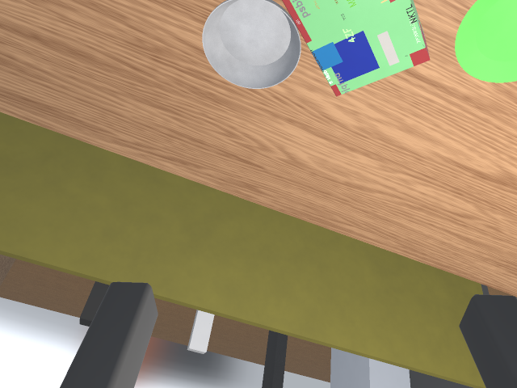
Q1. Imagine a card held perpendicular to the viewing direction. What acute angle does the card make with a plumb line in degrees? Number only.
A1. 37

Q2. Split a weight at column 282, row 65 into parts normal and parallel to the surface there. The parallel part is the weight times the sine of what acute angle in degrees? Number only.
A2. 60

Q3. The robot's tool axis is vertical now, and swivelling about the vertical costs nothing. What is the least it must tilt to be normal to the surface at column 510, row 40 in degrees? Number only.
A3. 0

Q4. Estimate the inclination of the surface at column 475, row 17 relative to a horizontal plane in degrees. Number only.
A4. 23

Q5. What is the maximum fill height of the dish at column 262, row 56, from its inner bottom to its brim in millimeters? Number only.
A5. 30

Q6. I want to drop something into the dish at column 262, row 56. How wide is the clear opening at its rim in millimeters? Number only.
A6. 116

